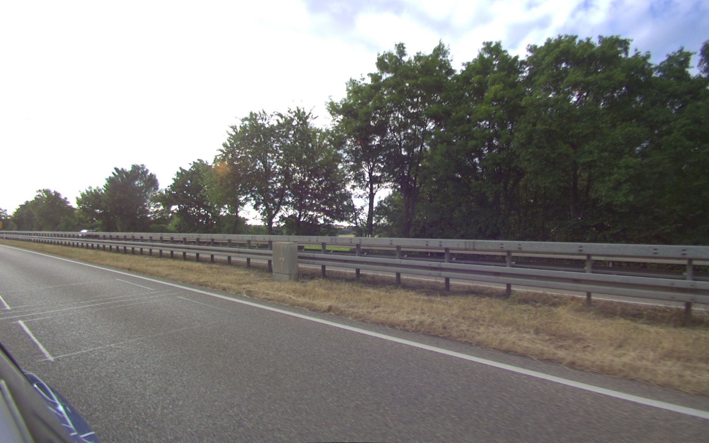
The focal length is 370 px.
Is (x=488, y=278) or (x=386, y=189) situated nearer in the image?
(x=488, y=278)

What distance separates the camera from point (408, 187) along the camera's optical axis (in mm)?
24816

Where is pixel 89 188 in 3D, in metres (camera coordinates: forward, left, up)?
(61.57, 43.43, 5.19)

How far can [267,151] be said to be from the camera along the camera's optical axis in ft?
94.8

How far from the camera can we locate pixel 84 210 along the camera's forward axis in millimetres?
60208

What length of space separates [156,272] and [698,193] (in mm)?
22703

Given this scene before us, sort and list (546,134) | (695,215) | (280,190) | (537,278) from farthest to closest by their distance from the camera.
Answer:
(280,190) → (695,215) → (546,134) → (537,278)

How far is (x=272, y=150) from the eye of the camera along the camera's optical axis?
30.0 meters

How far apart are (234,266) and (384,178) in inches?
471

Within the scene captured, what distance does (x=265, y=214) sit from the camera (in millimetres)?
32626

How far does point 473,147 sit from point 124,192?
52425 millimetres

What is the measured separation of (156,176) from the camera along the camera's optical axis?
188 ft

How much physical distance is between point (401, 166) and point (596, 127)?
972 centimetres

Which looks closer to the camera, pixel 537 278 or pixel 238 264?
pixel 537 278

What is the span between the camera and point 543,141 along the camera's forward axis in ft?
50.8

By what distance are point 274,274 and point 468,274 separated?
18.7ft

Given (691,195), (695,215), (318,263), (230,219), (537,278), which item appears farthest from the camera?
(230,219)

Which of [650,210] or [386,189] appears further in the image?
[386,189]

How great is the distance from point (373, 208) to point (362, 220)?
3.09 m

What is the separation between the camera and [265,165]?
3050 cm

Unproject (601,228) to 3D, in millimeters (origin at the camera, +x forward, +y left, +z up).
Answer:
(17787, -12194, -404)

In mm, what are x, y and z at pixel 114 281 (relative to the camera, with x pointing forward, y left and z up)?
(10313, 6575, -1651)

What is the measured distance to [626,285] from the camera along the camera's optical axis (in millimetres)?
5752
